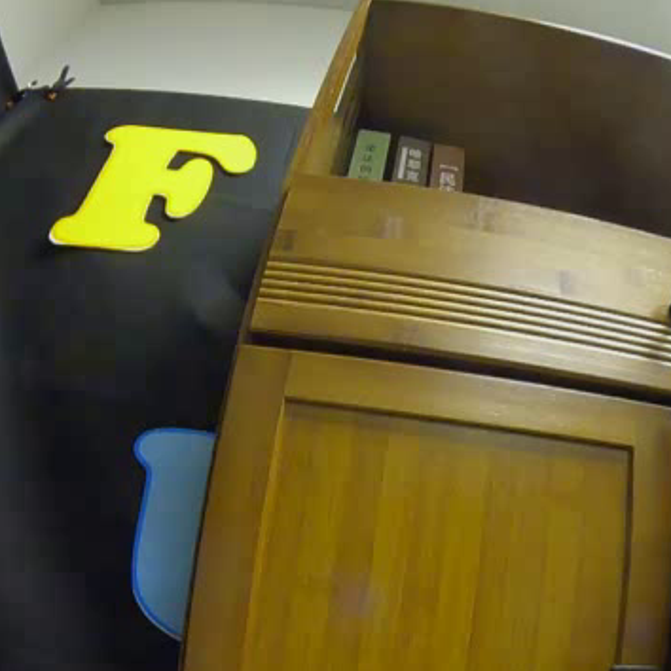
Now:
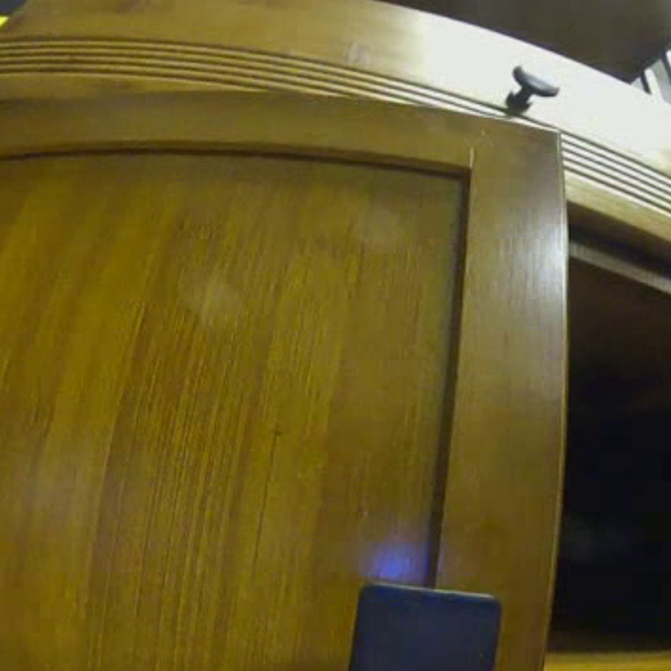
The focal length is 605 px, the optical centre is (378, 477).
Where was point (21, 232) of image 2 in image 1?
[380, 459]
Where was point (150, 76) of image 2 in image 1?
[429, 318]
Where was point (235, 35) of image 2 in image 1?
[471, 265]
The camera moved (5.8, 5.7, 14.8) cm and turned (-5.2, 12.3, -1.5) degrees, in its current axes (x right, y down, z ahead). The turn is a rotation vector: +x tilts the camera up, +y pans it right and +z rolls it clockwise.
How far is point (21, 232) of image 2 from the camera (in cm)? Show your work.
Match in image 1: (380, 459)
Lens distortion: too large to triangulate
Estimated depth ≈ 17.2 cm
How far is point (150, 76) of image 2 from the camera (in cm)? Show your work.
Match in image 1: (429, 318)
Lens distortion: too large to triangulate
Estimated depth ≈ 19.6 cm
